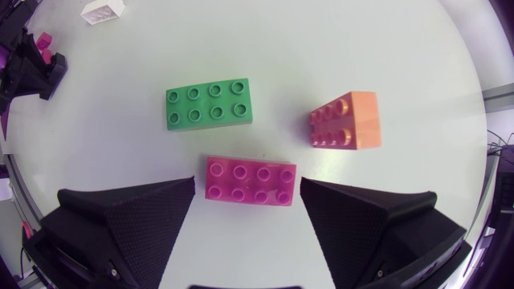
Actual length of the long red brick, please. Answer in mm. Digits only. 62
